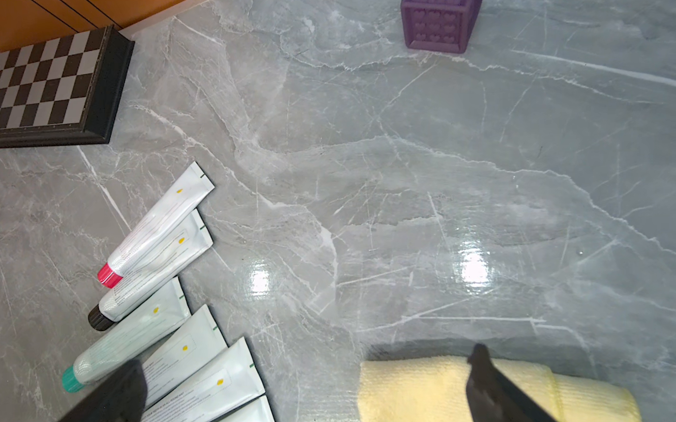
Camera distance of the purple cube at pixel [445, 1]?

26.7 centimeters from the camera.

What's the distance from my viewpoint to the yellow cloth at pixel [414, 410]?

The depth is 24.5 centimeters.

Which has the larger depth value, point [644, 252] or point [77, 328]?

That's point [77, 328].

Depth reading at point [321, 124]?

34.0 centimeters, roughly.

